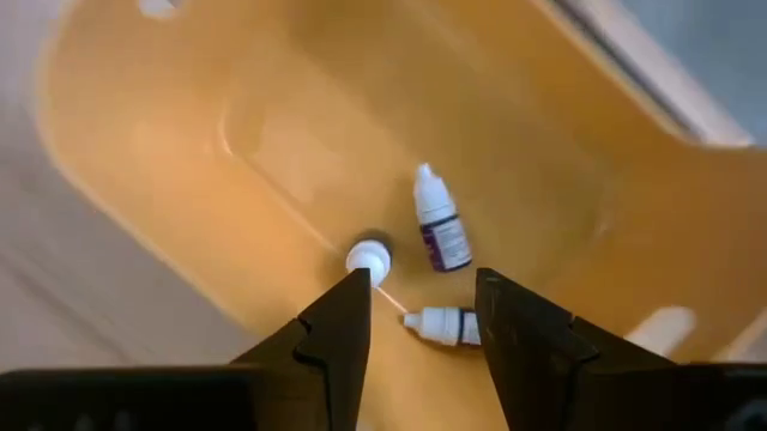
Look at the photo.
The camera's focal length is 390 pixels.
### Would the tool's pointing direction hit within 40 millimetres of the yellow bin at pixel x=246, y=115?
nope

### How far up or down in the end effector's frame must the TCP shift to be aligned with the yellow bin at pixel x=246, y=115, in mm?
up 36 millimetres

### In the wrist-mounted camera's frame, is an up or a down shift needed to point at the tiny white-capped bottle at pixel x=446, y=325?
down

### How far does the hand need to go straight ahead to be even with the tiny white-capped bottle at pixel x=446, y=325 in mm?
54 millimetres

